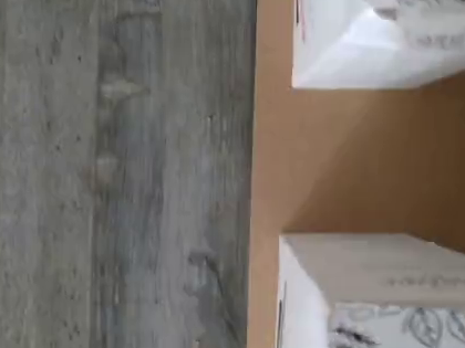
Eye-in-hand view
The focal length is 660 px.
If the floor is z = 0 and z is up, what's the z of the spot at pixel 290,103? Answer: around 2.7 in
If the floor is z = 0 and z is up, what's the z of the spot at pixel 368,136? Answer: around 2.8 in
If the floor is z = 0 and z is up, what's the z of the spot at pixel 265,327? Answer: around 2.9 in
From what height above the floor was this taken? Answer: around 16.2 in
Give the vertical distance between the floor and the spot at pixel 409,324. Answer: around 10.1 in
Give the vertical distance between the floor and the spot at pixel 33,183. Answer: around 0.0 in
